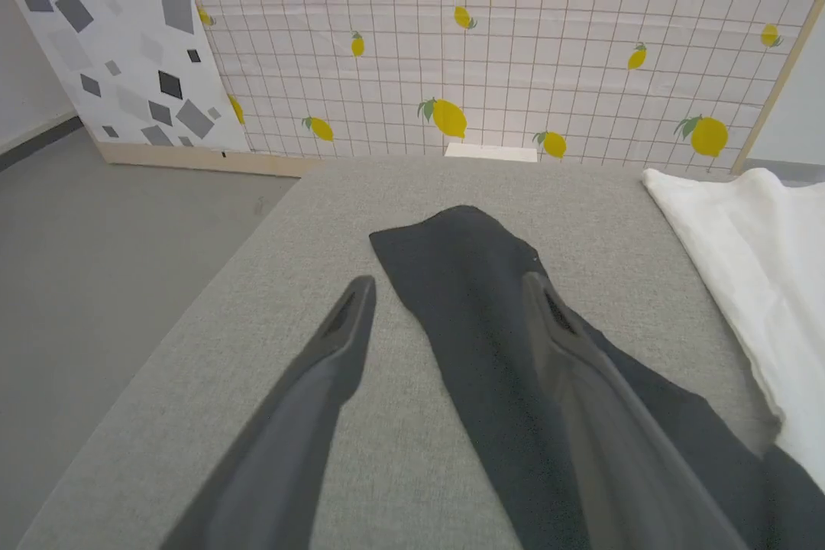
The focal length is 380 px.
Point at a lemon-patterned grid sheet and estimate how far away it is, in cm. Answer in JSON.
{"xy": [614, 82], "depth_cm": 78.7}
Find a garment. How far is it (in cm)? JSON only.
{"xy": [454, 260], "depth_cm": 29.2}
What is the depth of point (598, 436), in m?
0.069
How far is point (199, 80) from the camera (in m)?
0.940
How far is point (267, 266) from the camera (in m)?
0.322
